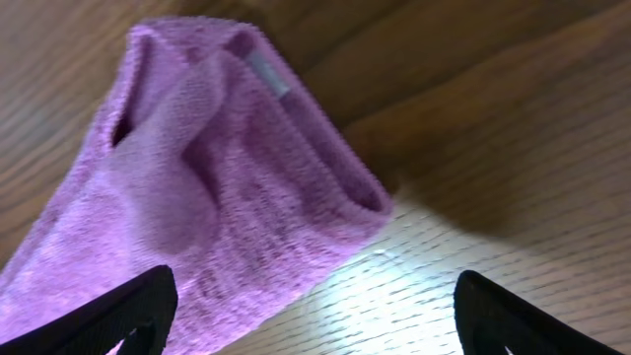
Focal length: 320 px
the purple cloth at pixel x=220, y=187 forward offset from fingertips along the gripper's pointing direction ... 39 millimeters
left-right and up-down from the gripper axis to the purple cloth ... left: 36 millimeters, up: 16 millimeters
